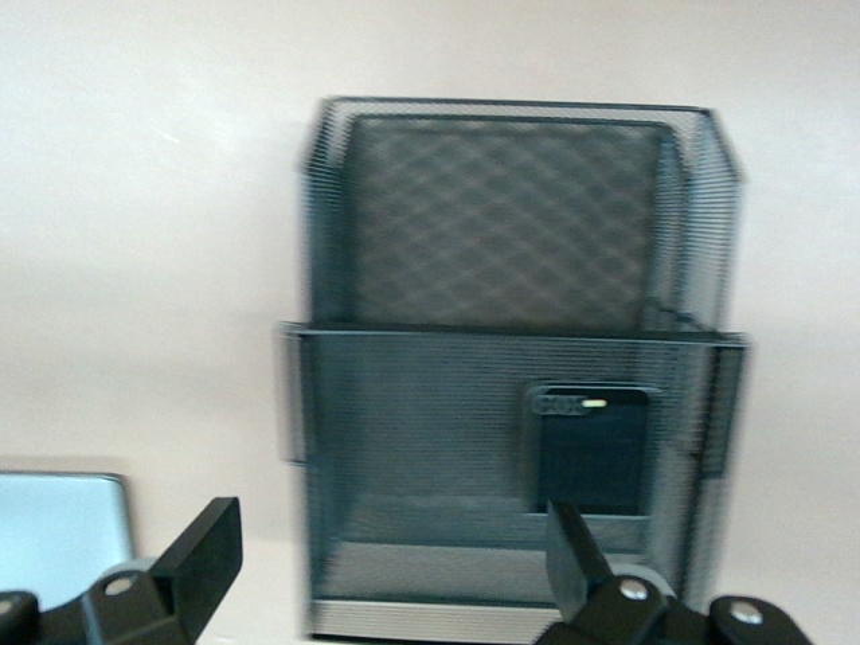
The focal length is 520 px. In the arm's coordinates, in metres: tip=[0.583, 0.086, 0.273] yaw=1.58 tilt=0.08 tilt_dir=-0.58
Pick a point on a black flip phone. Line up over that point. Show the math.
Black flip phone: pixel (591, 450)
Going straight down, the gripper lands at: (432, 335)
Offset right in the image: about 0.097 m
Offset up in the image: about -0.038 m
Image right, in the arm's axes = (cos(yaw), sin(yaw)) = (cos(1.58), sin(1.58)) = (-0.009, 1.000)
Image up, in the arm's axes = (-sin(yaw), cos(yaw)) = (-1.000, -0.009)
Move = offset right * image right + offset up * image up = 0.097 * (-0.009, 1.000) + (-0.038) * (-1.000, -0.009) = (0.037, 0.097) m
Goal = tip + move = (0.583, 0.086) + (0.037, 0.097) = (0.620, 0.183) m
Distance to move = sqrt(0.037^2 + 0.097^2) = 0.104 m
Already lined up (within 0.02 m)? 0.104 >= 0.02, so no
